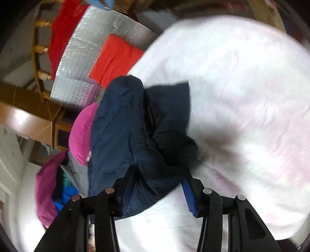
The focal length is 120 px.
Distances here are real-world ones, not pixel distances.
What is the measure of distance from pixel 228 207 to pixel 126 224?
28.9cm

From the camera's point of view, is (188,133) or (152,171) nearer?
(152,171)

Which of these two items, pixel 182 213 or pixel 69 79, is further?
pixel 69 79

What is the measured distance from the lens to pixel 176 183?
111 millimetres

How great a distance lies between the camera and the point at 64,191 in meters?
0.67

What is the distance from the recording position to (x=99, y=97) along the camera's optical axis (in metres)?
1.00

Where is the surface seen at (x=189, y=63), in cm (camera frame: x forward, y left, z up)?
(22.8, -7.4, 16.7)

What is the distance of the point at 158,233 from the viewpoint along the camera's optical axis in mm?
167

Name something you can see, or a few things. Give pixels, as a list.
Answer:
- crumpled navy garment (124, 124)

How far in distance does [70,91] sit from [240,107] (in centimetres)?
120.4

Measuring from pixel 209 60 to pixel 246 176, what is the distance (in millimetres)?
211

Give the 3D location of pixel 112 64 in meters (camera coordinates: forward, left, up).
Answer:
(0.668, 0.304, 0.493)

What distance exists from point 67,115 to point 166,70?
3.658ft

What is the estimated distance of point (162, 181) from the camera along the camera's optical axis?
0.11 metres

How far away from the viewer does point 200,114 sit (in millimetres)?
175

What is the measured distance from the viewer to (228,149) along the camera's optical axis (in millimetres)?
126

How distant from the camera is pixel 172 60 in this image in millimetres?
286

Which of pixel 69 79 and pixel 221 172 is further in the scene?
pixel 69 79
